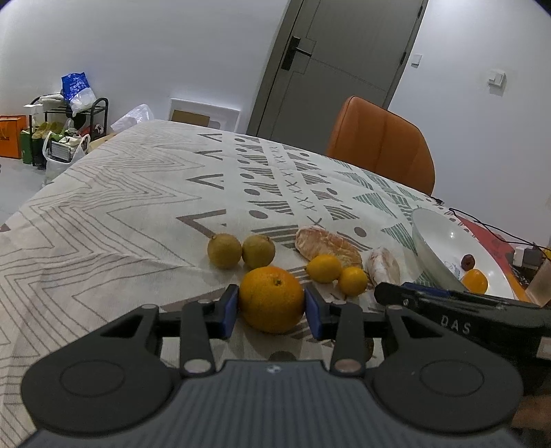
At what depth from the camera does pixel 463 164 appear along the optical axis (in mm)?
943

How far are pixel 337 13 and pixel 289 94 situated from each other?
67.1cm

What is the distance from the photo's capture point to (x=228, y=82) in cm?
139.6

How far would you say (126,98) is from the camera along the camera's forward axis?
1329 mm

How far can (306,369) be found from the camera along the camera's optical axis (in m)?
0.058

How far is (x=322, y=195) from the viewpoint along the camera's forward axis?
0.333 m

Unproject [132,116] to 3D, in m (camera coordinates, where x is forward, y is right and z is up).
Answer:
(1.236, -0.834, 0.670)

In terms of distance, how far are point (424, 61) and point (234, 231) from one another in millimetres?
1766

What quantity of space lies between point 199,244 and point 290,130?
62.52 inches

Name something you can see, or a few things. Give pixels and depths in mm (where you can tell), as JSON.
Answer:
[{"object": "large orange", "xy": [271, 298], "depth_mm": 134}, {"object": "small adapter", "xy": [523, 255]}, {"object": "shoe rack", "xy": [105, 113], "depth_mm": 1319}]

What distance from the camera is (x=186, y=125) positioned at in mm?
429

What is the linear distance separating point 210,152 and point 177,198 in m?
0.147

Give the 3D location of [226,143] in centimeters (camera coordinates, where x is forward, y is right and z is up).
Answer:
(39.9, -7.7, 14.2)

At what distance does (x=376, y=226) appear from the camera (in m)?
0.311

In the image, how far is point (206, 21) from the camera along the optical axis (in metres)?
1.128

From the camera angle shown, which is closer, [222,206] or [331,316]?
[331,316]

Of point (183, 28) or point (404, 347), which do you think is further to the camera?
point (183, 28)

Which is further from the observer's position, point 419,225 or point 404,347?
point 419,225
